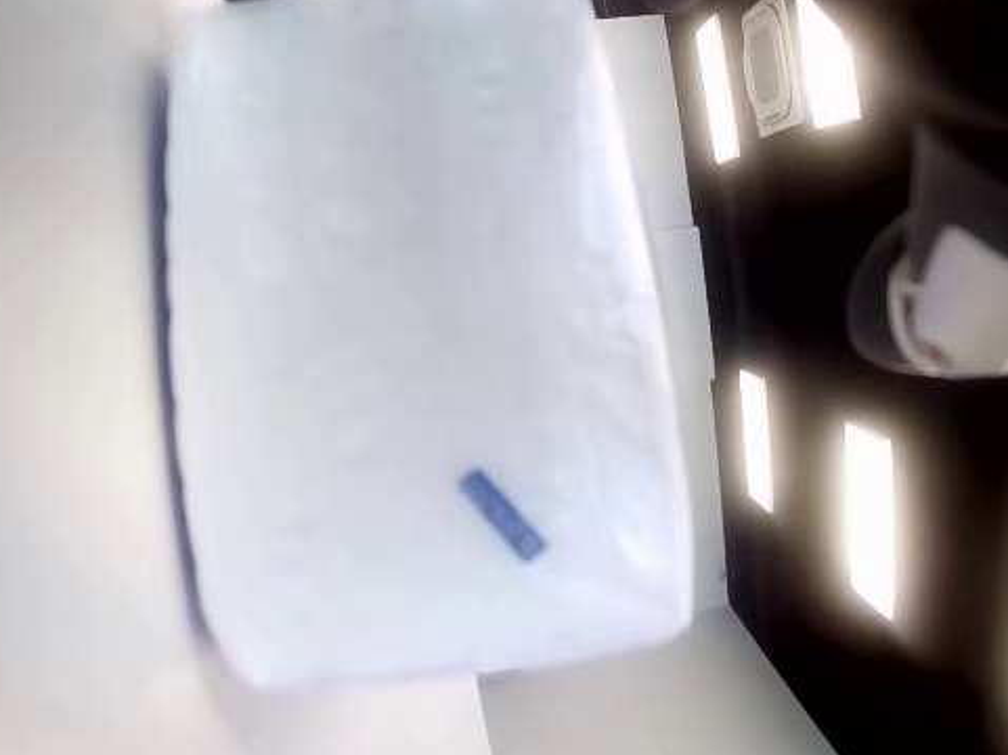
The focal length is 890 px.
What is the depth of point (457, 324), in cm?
11.2
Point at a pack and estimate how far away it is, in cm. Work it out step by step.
Location: (420, 324)
Endpoints: (171, 359), (658, 298)
Size in the image = sqrt((658 - 171)**2 + (359 - 298)**2) = 491 px
True size ~ 6.5 cm
Distance from the camera = focal length * true size / size in the image = 890 * 6.5 / 491 = 11.8 cm
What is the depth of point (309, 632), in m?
0.103
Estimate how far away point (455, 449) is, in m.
0.108
